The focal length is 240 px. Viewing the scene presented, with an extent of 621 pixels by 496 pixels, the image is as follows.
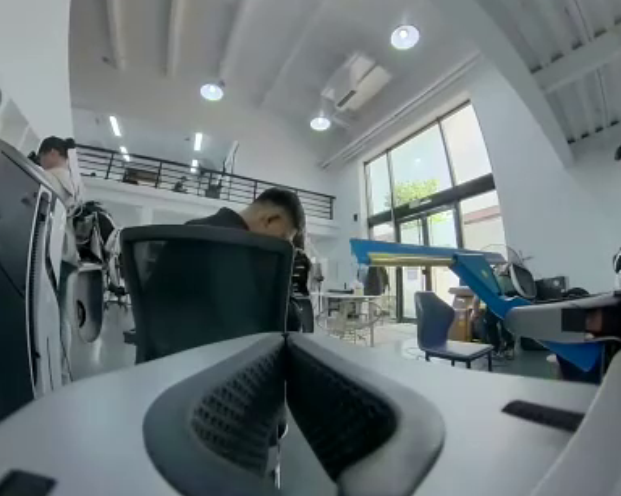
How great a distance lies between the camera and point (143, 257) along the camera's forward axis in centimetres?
57.8

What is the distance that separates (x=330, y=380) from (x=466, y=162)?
567.3 centimetres

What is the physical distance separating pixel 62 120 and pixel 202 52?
4.353 meters

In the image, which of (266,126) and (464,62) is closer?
(464,62)

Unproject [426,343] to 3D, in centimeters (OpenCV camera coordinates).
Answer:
(85.8, 71.8, 173.2)

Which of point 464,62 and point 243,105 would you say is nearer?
point 464,62

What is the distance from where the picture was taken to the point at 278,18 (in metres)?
3.770

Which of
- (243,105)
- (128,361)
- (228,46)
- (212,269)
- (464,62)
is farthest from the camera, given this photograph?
(243,105)

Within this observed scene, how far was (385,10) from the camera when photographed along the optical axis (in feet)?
11.149

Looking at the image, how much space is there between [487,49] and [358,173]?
5741 millimetres

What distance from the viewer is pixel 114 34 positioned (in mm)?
3062

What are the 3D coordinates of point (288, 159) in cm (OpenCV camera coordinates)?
(-63.2, -267.5, 700.5)

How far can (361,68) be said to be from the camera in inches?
177.49

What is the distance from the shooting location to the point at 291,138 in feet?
22.717

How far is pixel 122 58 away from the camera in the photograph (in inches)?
150.69

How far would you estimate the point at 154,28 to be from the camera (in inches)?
137.38

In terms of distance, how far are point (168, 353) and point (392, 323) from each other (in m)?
5.490

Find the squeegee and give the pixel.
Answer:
[437,257]
